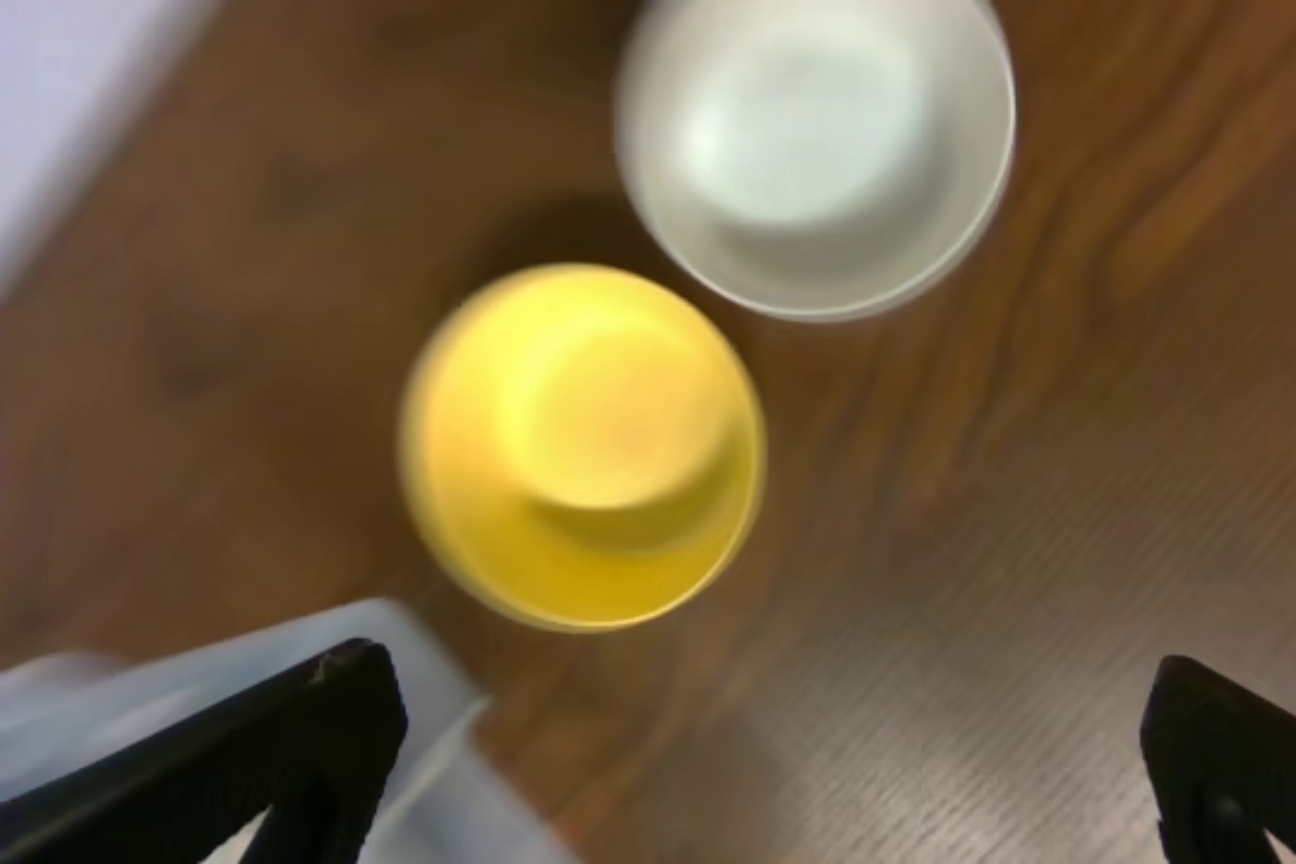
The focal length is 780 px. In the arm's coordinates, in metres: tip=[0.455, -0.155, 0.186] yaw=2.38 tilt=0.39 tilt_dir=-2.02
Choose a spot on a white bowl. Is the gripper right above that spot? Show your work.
White bowl: pixel (819, 109)
Spot straight below the gripper: (831, 494)
Offset right in the image ≈ -0.004 m
Offset up in the image ≈ 0.139 m
Image right, in the arm's axes = (cos(yaw), sin(yaw)) = (cos(2.38), sin(2.38)) = (-0.724, 0.690)
Image up, in the arm's axes = (-sin(yaw), cos(yaw)) = (-0.690, -0.724)
Move = offset right × image right + offset up × image up = -0.004 × (-0.724, 0.690) + 0.139 × (-0.690, -0.724) = (-0.093, -0.103) m
Target = tip + move = (0.455, -0.155) + (-0.093, -0.103) = (0.362, -0.258) m
Distance to move = √((-0.093)² + (-0.103)²) = 0.139 m
Lined up (within 0.02 m)? 0.139 ≥ 0.02, so no
